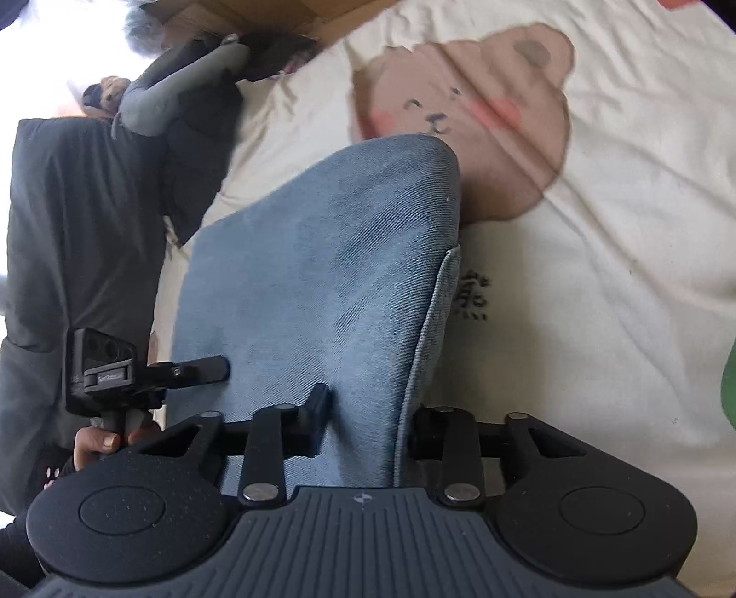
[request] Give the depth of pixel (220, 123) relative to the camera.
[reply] Around 39 centimeters
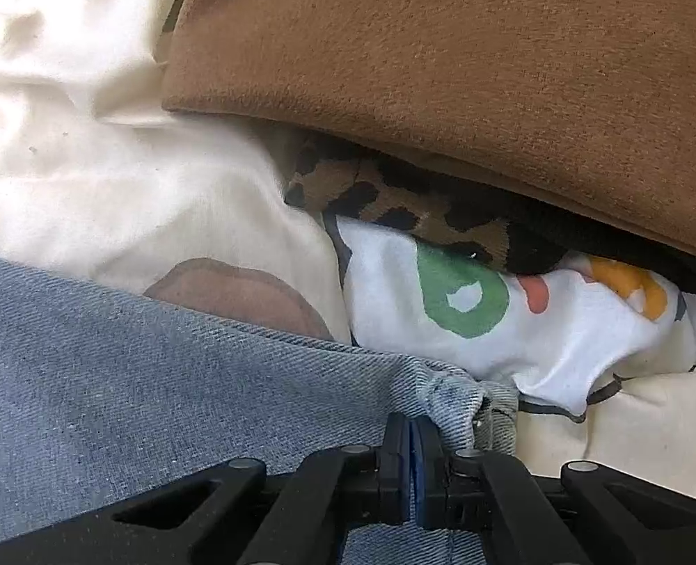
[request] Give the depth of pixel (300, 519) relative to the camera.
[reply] Around 7 centimeters
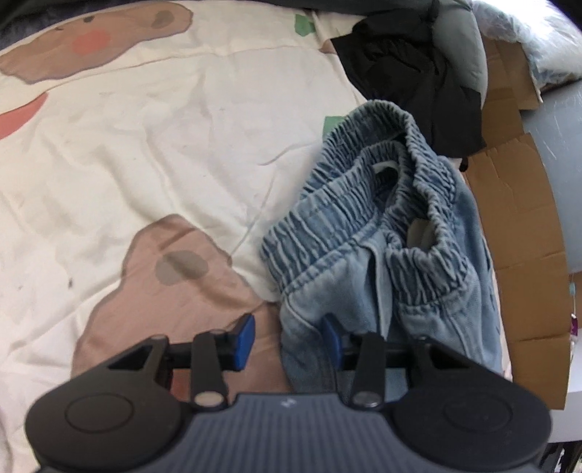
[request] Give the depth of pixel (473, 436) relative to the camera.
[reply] Around 4 centimeters
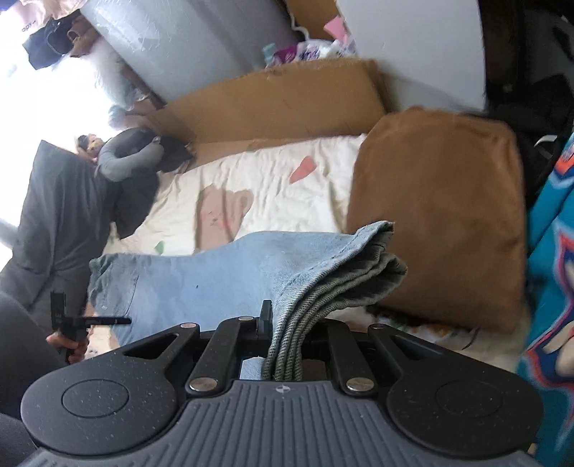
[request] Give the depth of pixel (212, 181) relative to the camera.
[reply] Around 76 centimeters
